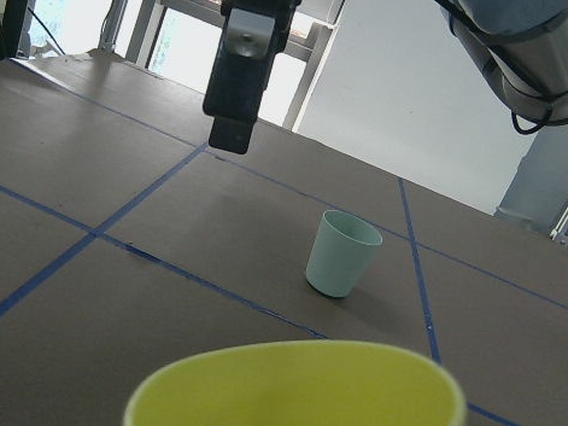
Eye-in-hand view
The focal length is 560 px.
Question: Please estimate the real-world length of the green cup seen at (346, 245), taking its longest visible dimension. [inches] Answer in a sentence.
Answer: In the real world, the longest dimension of the green cup seen at (346, 245) is about 4.1 inches.

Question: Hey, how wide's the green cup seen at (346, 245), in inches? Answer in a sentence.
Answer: The real-world width of the green cup seen at (346, 245) is close to 2.6 inches.

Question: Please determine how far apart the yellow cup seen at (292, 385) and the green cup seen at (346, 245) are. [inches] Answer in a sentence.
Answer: As the crow flies, the yellow cup seen at (292, 385) to the green cup seen at (346, 245) is 19.4 inches.

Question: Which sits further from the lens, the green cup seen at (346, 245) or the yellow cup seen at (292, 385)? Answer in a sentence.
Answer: Seen from the camera, of the yellow cup seen at (292, 385) and the green cup seen at (346, 245) the further one is the green cup.

